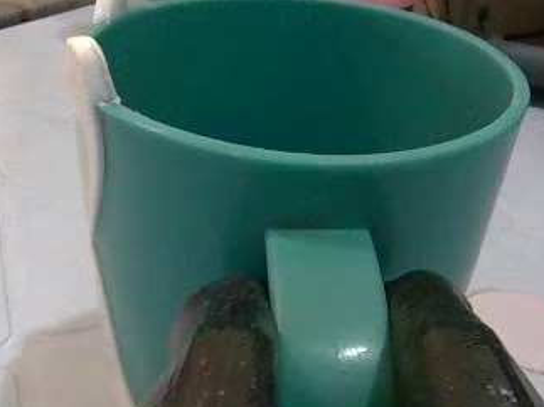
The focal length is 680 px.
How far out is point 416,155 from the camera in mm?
95

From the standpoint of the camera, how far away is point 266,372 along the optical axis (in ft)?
0.228

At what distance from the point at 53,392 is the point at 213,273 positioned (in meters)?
0.093

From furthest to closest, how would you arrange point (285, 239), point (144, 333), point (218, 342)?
point (144, 333)
point (285, 239)
point (218, 342)

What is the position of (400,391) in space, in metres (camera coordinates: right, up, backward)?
(0.014, -0.021, -0.074)

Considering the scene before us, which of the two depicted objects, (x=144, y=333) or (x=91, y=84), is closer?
(x=91, y=84)

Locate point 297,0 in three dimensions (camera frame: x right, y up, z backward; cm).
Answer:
(0.6, 4.7, -16.3)

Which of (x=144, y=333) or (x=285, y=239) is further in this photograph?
(x=144, y=333)

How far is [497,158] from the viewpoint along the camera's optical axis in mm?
111

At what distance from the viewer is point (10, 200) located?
0.264 metres

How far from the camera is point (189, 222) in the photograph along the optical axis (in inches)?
4.03

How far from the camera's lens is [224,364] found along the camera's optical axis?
70mm

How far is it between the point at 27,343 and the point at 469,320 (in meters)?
0.148

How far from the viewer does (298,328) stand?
8.1 cm

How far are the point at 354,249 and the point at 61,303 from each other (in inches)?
5.54

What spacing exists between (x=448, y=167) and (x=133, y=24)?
0.257 ft

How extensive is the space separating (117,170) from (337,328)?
0.047m

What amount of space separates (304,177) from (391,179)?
0.040ft

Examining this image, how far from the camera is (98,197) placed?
0.394 ft

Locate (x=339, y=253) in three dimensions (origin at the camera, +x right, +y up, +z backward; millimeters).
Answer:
(9, -7, -93)

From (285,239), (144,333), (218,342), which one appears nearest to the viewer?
(218,342)

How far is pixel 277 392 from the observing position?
0.069 meters

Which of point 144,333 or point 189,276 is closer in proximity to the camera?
point 189,276
